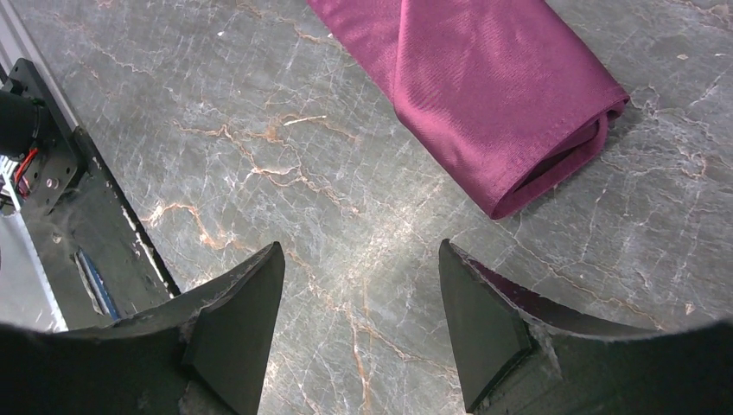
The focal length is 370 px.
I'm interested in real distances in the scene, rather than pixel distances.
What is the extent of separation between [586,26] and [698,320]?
0.464 feet

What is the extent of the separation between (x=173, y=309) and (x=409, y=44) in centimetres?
17.9

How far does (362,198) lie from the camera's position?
8.78 inches

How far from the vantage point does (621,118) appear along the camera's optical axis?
0.561 feet

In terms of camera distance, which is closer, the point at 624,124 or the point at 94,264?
the point at 624,124

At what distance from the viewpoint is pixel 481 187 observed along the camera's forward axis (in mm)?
169

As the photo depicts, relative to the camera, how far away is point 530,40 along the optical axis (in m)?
0.17

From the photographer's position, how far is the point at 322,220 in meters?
0.23

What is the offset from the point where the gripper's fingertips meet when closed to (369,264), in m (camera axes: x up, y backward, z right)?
(-0.015, -0.067, 0.004)

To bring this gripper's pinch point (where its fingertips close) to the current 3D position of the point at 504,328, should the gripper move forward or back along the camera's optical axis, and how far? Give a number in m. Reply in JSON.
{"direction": "back", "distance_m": 0.069}

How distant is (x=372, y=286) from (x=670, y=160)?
154 mm

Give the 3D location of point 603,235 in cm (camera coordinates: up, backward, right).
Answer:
(-1.2, -16.8, 10.9)

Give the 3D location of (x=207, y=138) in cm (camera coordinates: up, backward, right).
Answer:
(5.4, -28.6, -12.0)

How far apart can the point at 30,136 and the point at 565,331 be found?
47.9 cm

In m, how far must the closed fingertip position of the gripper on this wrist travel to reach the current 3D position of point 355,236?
0.07

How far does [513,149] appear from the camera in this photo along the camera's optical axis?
0.16 metres

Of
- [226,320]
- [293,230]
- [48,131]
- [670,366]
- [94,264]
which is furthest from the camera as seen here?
[48,131]

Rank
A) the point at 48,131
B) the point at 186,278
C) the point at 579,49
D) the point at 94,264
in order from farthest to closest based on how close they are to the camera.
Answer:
1. the point at 48,131
2. the point at 94,264
3. the point at 186,278
4. the point at 579,49

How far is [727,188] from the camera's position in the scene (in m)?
0.15

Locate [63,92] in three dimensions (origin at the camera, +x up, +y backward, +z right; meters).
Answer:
(0.122, -0.389, -0.316)

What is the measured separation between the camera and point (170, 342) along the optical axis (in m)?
0.06

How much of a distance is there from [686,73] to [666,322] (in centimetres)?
10.8

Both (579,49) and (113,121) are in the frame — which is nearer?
(579,49)

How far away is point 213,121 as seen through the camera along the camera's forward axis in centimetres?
28.6

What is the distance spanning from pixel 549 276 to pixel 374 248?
91 millimetres

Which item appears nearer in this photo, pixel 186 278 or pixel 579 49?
pixel 579 49

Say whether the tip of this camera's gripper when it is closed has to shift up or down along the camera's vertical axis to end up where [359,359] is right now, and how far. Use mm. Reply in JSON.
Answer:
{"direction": "down", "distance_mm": 69}
